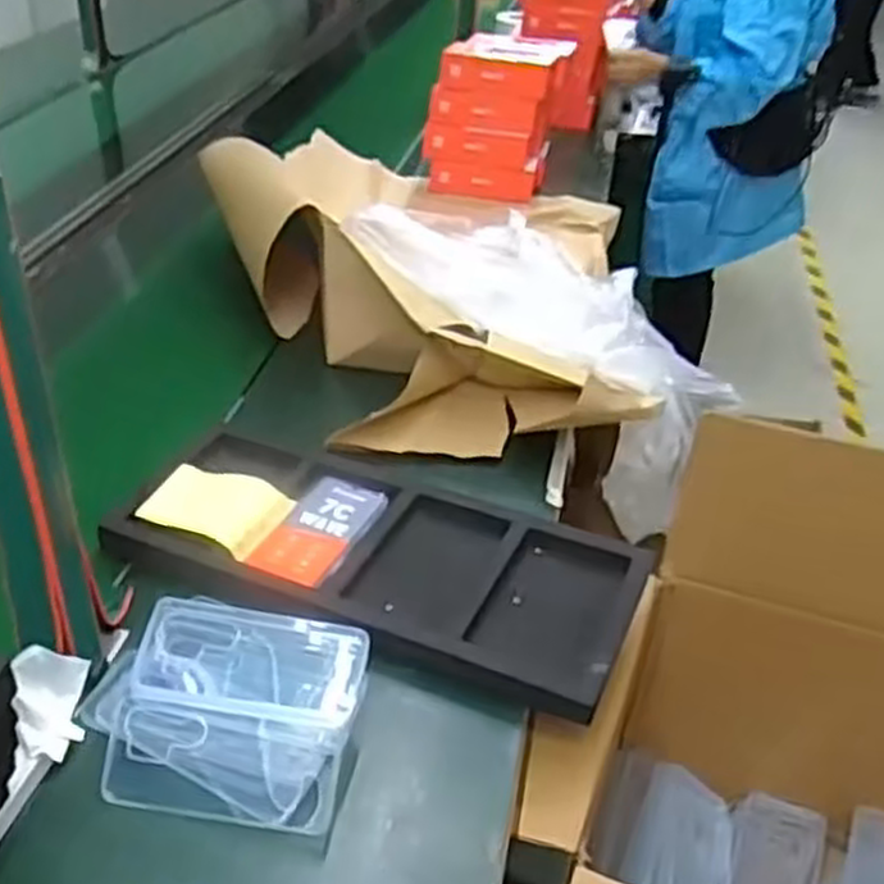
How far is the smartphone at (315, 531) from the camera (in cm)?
94.2
